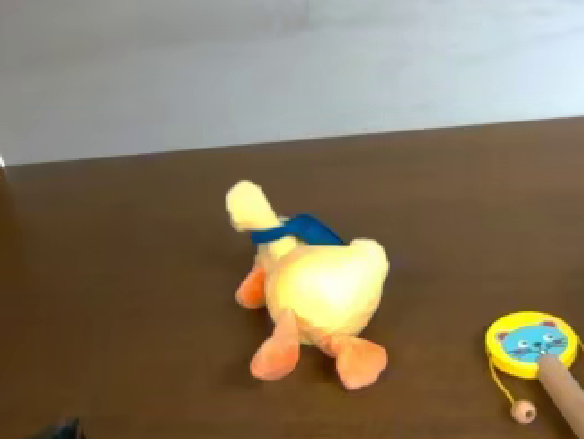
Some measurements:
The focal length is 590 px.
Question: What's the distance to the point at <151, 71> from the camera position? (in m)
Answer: 0.659

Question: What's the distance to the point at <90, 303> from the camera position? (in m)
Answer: 0.463

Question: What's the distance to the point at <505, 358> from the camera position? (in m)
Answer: 0.304

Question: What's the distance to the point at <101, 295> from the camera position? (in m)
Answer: 0.469

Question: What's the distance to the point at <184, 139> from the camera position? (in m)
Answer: 0.692

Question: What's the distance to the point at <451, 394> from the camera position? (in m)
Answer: 0.306

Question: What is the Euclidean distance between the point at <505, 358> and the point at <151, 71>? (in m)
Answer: 0.501

